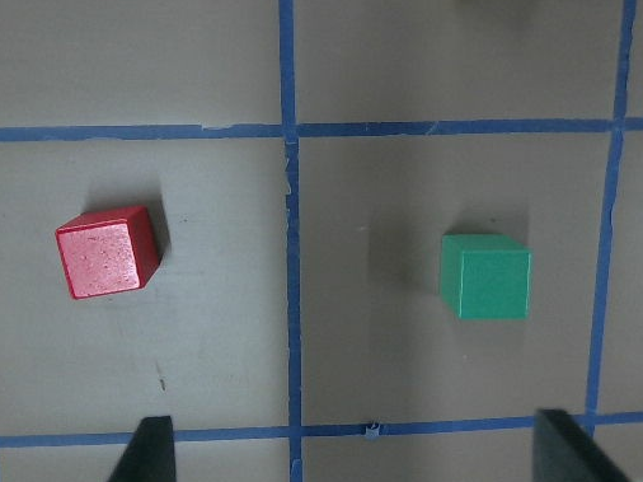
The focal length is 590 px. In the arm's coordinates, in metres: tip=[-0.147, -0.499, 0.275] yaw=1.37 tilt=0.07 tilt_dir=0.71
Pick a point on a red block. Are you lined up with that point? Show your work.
Red block: at (109, 253)
Going straight down, the gripper lands at: (302, 233)
Offset right in the image: about -0.128 m
Offset up in the image: about 0.001 m
Image right, in the arm's axes = (cos(yaw), sin(yaw)) = (cos(1.37), sin(1.37)) = (0.199, 0.980)
Image up, in the arm's axes = (-sin(yaw), cos(yaw)) = (-0.980, 0.199)
Move = offset right * image right + offset up * image up = -0.128 * (0.199, 0.980) + 0.001 * (-0.980, 0.199) = (-0.026, -0.125) m
Target = tip + move = (-0.147, -0.499) + (-0.026, -0.125) = (-0.173, -0.624) m
Length of the move = sqrt((-0.026)^2 + (-0.125)^2) = 0.128 m
Lined up (within 0.02 m)? 0.128 >= 0.02, so no
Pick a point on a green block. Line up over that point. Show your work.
Green block: at (484, 266)
Going straight down, the gripper lands at: (302, 233)
Offset right in the image: about 0.121 m
Offset up in the image: about -0.017 m
Image right, in the arm's axes = (cos(yaw), sin(yaw)) = (cos(1.37), sin(1.37)) = (0.199, 0.980)
Image up, in the arm's axes = (-sin(yaw), cos(yaw)) = (-0.980, 0.199)
Move = offset right * image right + offset up * image up = 0.121 * (0.199, 0.980) + (-0.017) * (-0.980, 0.199) = (0.041, 0.115) m
Target = tip + move = (-0.147, -0.499) + (0.041, 0.115) = (-0.106, -0.384) m
Length of the move = sqrt(0.041^2 + 0.115^2) = 0.122 m
Already lined up (within 0.02 m)? 0.122 >= 0.02, so no
